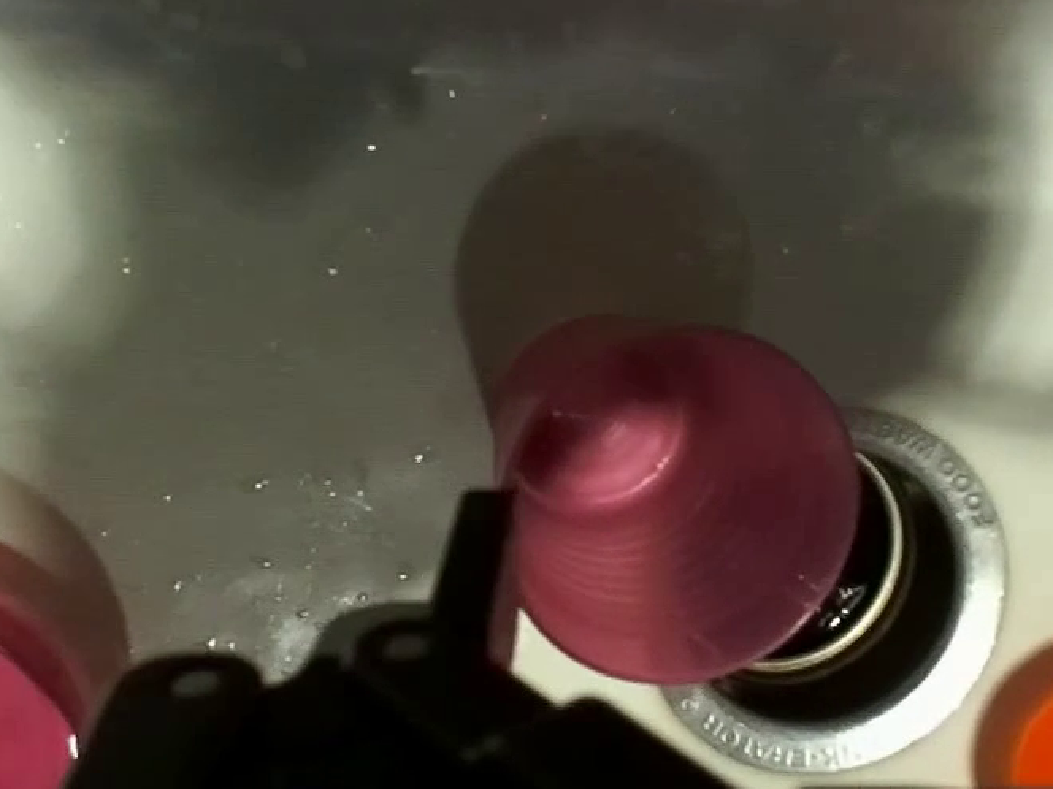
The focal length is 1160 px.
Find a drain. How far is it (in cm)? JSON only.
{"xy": [876, 669], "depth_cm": 34.5}
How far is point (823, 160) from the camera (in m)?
0.311
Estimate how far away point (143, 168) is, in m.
0.280
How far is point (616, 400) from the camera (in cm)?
30.7
